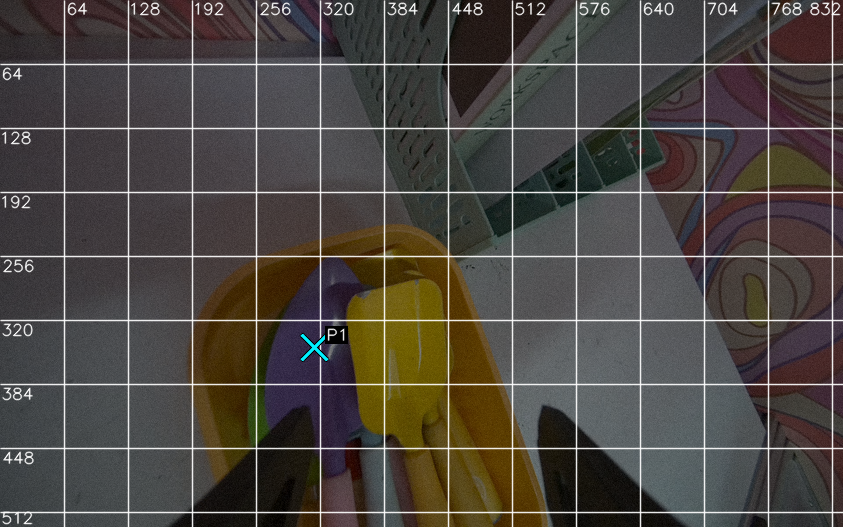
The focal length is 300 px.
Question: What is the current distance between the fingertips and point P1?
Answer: 3.9 in.

